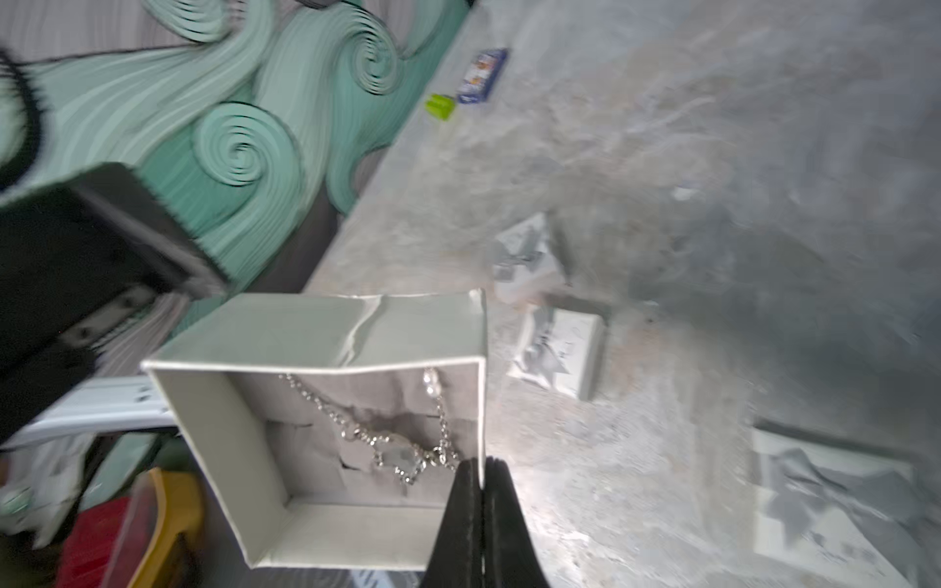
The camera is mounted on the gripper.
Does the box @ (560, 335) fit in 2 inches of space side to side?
nope
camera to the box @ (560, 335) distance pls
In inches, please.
I'd estimate 13.3 inches.
